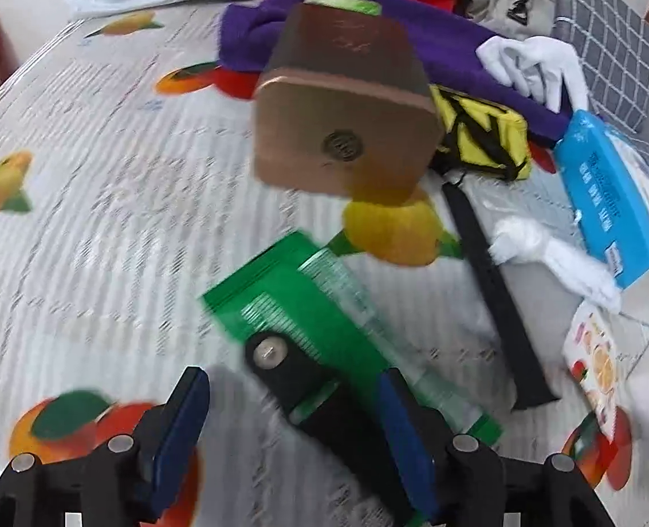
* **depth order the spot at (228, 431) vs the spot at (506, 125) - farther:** the spot at (506, 125)
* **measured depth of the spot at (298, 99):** 13.1cm
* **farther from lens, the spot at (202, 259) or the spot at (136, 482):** the spot at (202, 259)
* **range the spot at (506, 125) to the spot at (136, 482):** 28.3cm
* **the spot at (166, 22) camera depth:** 27.3cm
